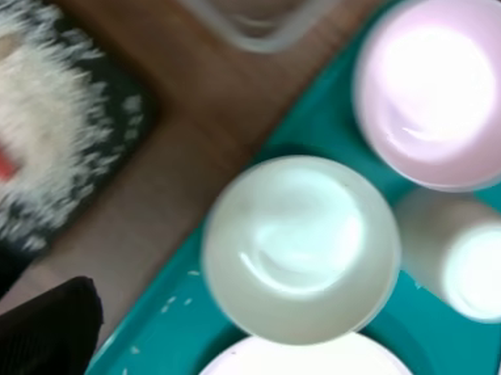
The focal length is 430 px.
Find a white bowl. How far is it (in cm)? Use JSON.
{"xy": [300, 234], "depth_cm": 29.8}
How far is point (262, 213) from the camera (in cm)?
28.7
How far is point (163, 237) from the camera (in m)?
0.305
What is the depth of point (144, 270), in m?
0.307
